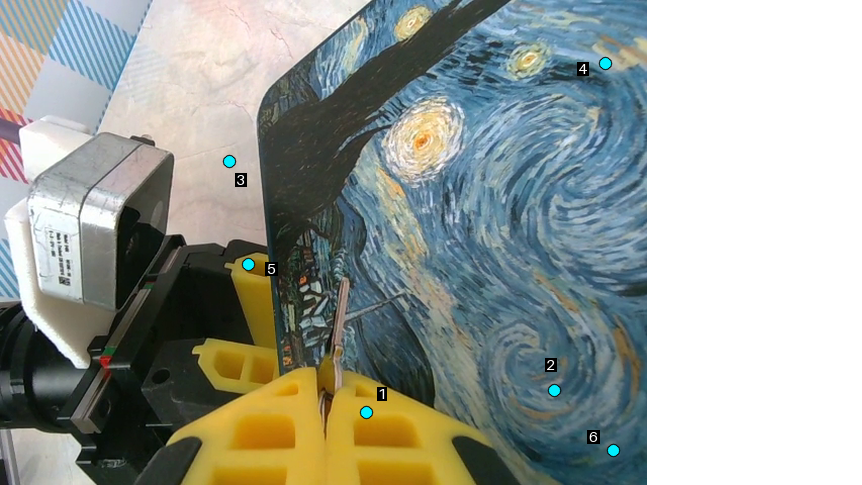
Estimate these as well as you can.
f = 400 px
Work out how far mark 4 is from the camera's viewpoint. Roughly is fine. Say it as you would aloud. eight centimetres
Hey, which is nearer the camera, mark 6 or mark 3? mark 6
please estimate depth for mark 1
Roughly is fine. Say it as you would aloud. seven centimetres
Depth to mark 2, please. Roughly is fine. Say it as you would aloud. seven centimetres
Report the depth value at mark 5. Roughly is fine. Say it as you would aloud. eighteen centimetres
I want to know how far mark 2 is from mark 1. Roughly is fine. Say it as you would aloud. three centimetres
